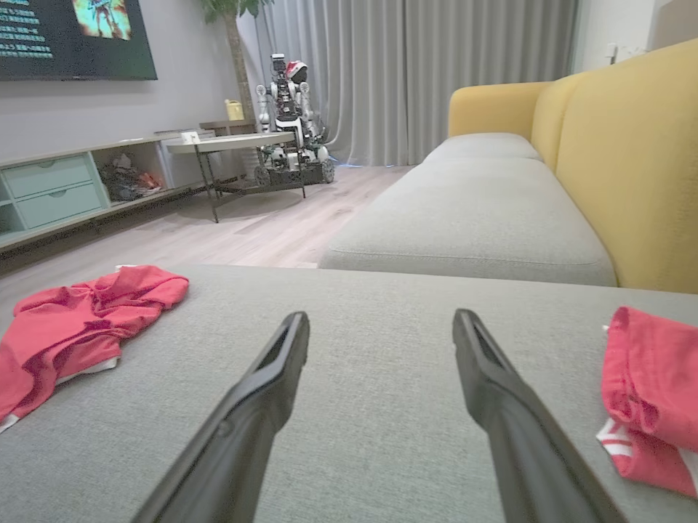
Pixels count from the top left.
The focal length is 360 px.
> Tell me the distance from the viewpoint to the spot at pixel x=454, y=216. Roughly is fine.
Approx. 29 in
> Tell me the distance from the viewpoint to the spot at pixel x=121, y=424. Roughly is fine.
Approx. 11 in
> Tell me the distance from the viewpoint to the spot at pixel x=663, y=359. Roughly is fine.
Approx. 9 in
